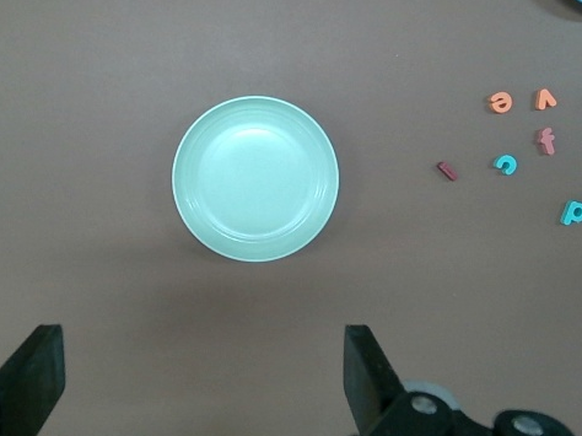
**I need to center on the green plate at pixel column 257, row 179. Shift left or right?**
right

**How far ahead along the tool axis is the green plate from the TCP, in centimeters? Just the number.**
42.2

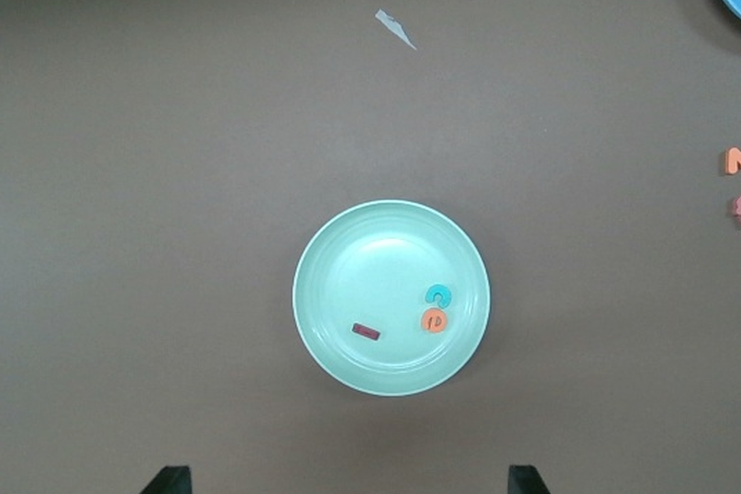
**How far ahead along the tool axis is the green plate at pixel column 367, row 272 from the TCP, in centimeters? Just the number.**
39.5

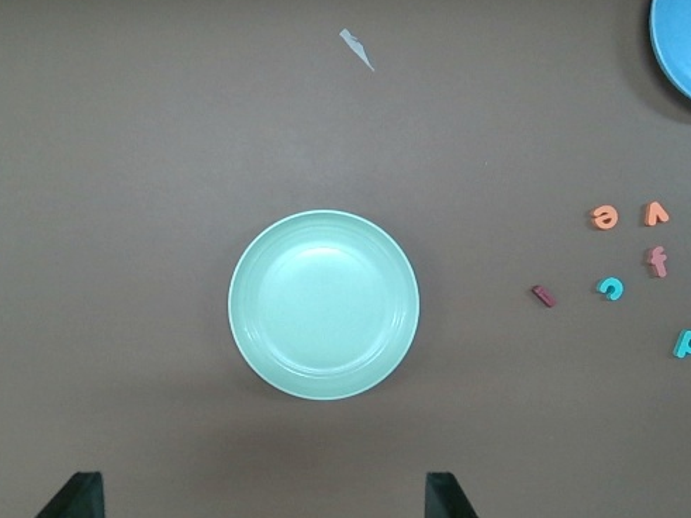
**How far ahead along the tool axis is the green plate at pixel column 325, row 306 from the TCP, in centimeters? Just the number.**
42.2

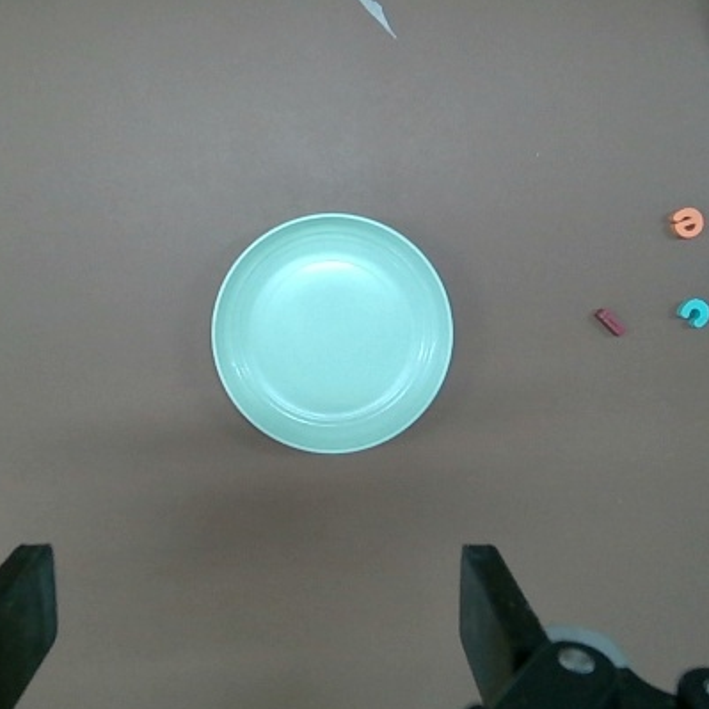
**How far ahead along the tool axis is the green plate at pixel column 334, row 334 from the TCP, in centimeters? Just the number.**
42.1

